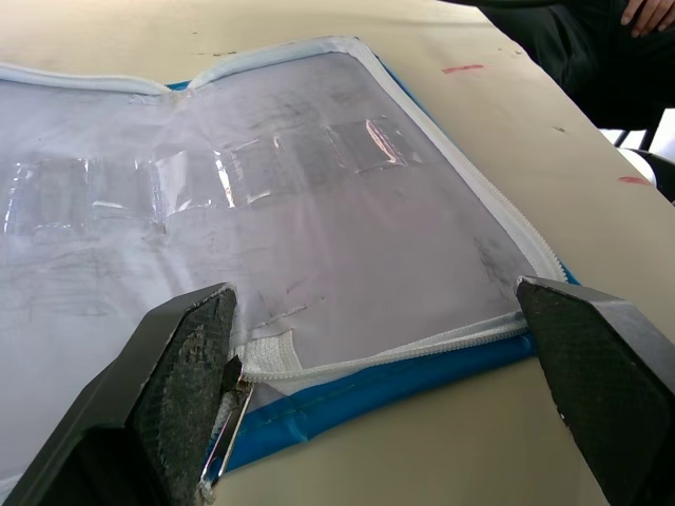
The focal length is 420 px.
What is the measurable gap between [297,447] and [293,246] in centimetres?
5.1

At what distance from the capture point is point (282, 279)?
0.106 meters

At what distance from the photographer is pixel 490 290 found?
3.96 inches

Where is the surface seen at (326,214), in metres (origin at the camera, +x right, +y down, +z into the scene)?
(-0.004, -0.011, 0.120)

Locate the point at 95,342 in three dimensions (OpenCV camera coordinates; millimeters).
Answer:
(-55, 20, 94)

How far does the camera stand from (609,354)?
0.214 feet

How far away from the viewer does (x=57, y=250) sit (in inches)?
4.29

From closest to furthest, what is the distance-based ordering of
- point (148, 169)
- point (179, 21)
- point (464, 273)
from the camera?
point (464, 273) → point (148, 169) → point (179, 21)

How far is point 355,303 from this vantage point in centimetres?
10.3

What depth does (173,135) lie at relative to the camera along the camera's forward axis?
0.455ft

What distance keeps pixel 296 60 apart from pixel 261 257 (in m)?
0.110

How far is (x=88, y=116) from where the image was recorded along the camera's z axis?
0.154 m

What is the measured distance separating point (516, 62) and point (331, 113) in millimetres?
103

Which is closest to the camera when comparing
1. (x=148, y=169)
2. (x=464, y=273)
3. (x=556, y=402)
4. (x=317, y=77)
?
(x=556, y=402)

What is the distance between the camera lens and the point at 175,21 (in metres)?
0.234

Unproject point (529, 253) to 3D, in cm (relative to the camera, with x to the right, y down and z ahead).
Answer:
(4.8, 0.0, 10.4)

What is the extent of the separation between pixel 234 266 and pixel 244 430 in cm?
4.0

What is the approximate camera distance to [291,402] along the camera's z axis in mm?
86

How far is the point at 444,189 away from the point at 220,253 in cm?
6.7

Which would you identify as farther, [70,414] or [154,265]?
[154,265]

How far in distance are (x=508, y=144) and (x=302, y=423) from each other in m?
0.116

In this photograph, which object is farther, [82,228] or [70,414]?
[82,228]
